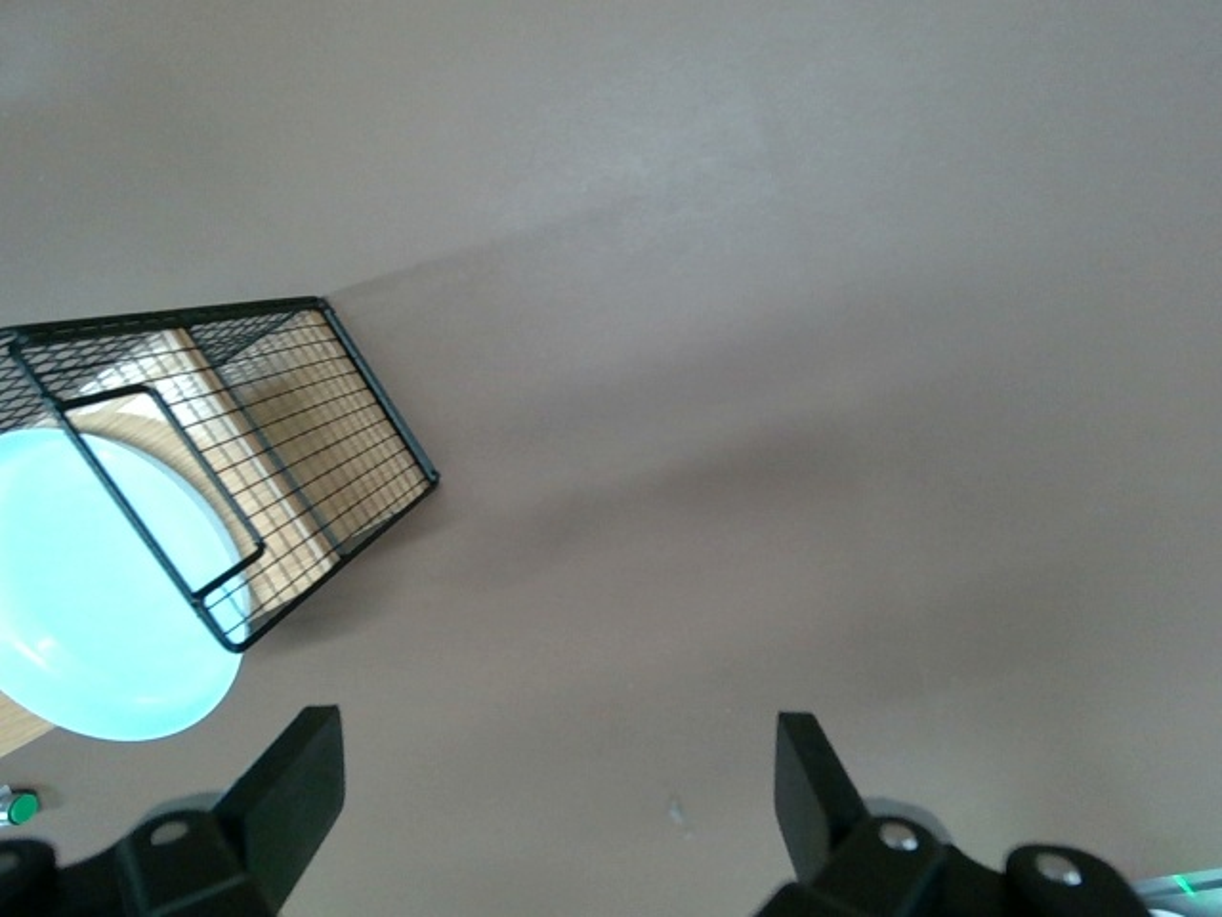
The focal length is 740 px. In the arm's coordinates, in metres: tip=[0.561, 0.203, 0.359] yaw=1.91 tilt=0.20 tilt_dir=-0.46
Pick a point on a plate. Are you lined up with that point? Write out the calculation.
Plate: at (94, 593)
Where the gripper would land: (668, 415)
Offset right in the picture: about -0.319 m
Offset up in the picture: about -0.077 m
Picture right, in the arm's axes = (cos(yaw), sin(yaw)) = (cos(1.91), sin(1.91)) = (-0.333, 0.943)
Picture up, in the arm's axes = (-sin(yaw), cos(yaw)) = (-0.943, -0.333)
Move = offset right * picture right + offset up * picture up = -0.319 * (-0.333, 0.943) + (-0.077) * (-0.943, -0.333) = (0.179, -0.275) m
New position = tip + move = (0.561, 0.203) + (0.179, -0.275) = (0.740, -0.072) m
Length of the move = sqrt(0.179^2 + (-0.275)^2) = 0.328 m
Lined up (within 0.02 m)? 0.328 >= 0.02, so no
